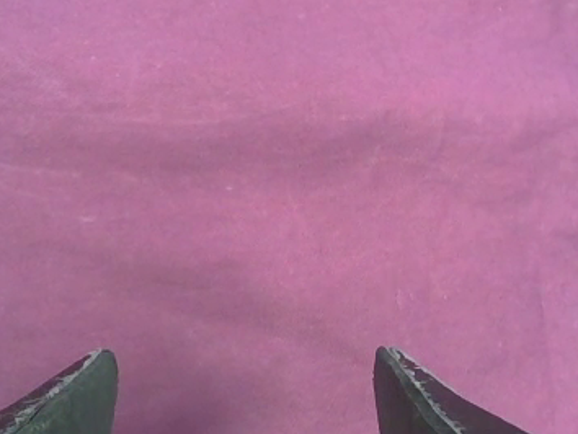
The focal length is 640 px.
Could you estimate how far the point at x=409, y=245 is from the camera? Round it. 23 cm.
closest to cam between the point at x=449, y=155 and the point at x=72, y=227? The point at x=72, y=227.
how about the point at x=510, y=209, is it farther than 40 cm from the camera No.
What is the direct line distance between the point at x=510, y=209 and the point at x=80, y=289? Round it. 16 cm.
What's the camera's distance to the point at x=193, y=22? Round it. 21 cm.
